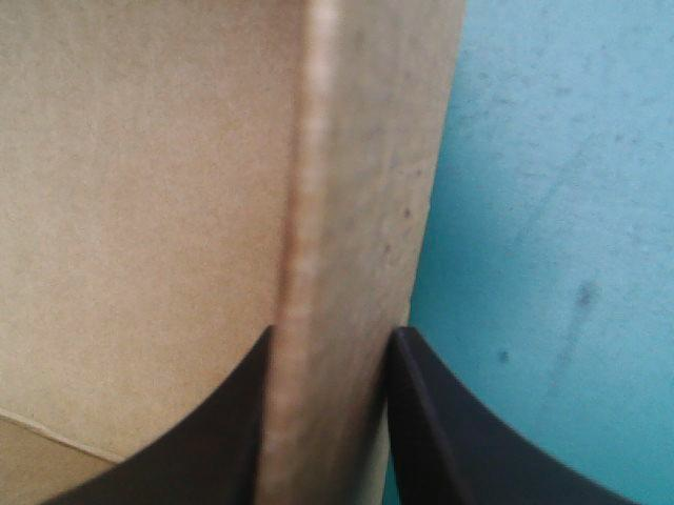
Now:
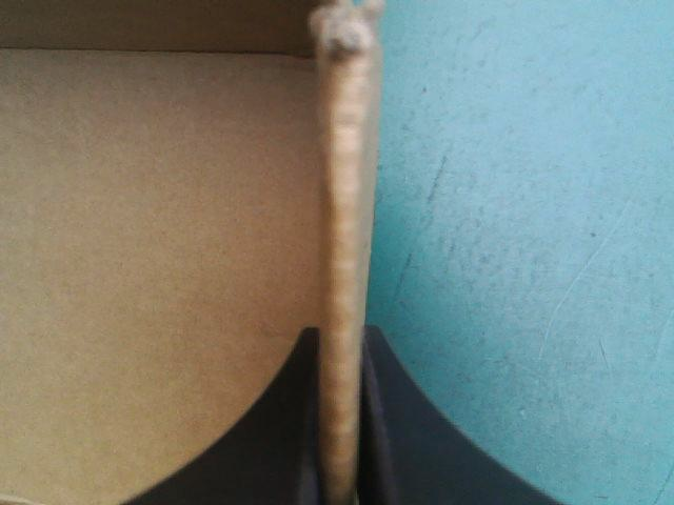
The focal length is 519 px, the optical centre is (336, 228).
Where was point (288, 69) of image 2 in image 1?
out of view
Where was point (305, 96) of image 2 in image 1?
out of view
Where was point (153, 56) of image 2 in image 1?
out of view
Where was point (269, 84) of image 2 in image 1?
out of view
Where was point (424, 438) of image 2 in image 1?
on the gripper
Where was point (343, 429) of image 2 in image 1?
moved
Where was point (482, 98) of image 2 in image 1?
out of view
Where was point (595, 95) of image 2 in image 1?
out of view
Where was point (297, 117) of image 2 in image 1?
out of view
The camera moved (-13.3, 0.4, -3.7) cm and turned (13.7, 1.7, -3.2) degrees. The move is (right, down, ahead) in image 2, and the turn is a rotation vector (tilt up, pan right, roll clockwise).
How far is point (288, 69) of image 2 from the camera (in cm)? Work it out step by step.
In image 1: out of view, so can't triangulate
Depth ≈ 16.1 cm
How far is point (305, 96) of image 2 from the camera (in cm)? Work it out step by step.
In image 1: out of view, so can't triangulate
Depth ≈ 16.3 cm
